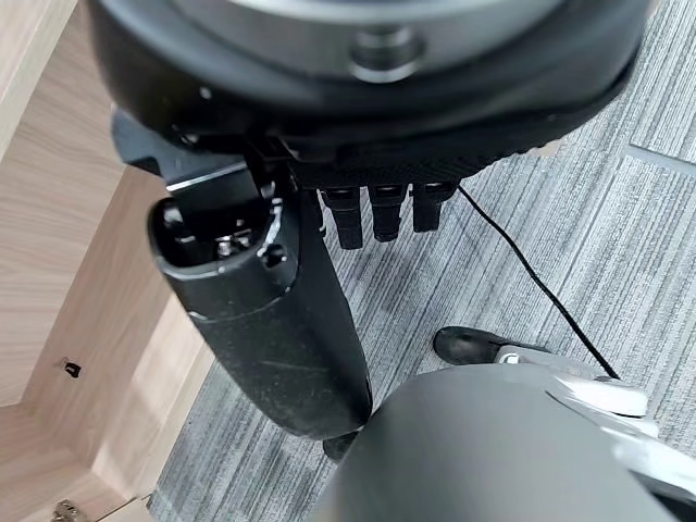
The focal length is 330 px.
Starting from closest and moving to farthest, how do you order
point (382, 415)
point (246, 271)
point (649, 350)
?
1. point (246, 271)
2. point (382, 415)
3. point (649, 350)

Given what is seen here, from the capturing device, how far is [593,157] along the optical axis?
550mm

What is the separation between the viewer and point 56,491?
53.5 centimetres

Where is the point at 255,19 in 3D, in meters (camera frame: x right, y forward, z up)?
(-0.012, 0.043, 0.033)

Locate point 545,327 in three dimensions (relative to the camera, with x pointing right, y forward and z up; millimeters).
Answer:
(323, 535, -94)

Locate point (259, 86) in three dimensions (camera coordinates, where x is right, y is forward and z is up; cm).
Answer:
(-1.3, 4.7, 2.6)

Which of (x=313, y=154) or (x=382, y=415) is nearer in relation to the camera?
(x=313, y=154)

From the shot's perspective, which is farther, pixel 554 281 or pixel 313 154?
pixel 554 281

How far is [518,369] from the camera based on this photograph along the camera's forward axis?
13.7 cm

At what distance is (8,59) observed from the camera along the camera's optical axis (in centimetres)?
24.6

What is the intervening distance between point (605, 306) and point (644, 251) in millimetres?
106

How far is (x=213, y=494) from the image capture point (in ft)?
1.996

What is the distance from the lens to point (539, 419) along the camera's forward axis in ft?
0.373

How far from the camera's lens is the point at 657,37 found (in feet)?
1.775

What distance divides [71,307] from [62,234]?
14.7cm

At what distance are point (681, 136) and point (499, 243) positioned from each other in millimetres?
330

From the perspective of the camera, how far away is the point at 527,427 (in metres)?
0.109

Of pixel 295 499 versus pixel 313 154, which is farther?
pixel 295 499

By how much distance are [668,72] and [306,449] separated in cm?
88.6

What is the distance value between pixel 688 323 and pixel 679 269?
85 millimetres

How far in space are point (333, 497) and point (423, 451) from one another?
0.026m

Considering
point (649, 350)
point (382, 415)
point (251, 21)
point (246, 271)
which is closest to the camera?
point (251, 21)

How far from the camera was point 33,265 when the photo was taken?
1.819 feet
